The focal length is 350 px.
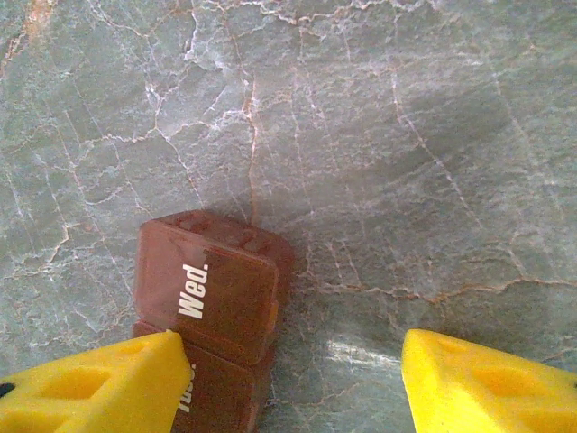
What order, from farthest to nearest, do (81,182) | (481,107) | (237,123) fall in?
(81,182) → (237,123) → (481,107)

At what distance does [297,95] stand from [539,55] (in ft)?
0.175

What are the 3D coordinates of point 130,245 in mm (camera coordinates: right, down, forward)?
(-56, 11, 121)

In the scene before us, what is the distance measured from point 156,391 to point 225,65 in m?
0.083

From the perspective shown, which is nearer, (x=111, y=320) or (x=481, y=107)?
(x=481, y=107)

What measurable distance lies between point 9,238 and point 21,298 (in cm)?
2.6

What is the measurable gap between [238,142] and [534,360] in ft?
0.303

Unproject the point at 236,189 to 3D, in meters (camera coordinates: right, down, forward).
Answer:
(-0.016, -0.007, 0.103)

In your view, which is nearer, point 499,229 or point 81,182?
point 499,229

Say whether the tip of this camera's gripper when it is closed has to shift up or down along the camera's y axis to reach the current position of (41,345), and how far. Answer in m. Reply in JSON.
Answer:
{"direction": "down", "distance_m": 0.021}

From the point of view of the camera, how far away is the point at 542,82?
0.239 ft

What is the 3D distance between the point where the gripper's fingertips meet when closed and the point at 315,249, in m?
0.026

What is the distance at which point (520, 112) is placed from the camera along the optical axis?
0.246ft

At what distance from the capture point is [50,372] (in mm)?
68

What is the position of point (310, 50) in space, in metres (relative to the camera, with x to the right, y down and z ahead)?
(0.005, -0.041, 0.088)

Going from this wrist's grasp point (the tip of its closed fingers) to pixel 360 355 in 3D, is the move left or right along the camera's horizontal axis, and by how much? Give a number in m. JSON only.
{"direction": "right", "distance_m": 0.019}

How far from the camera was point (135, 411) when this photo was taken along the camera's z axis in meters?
0.067

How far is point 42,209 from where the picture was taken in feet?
0.438

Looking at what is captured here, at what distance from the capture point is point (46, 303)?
14.3 centimetres

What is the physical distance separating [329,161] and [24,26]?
117 millimetres

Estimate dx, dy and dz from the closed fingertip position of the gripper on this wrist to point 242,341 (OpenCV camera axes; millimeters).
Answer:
(-12, -5, -9)

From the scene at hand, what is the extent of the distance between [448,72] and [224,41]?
0.192ft

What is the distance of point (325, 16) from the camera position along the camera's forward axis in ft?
0.280

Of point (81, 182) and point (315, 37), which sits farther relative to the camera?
point (81, 182)

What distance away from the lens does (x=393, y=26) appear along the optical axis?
0.264 ft

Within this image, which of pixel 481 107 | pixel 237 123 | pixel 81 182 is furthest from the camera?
pixel 81 182

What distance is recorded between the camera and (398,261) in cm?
9.0
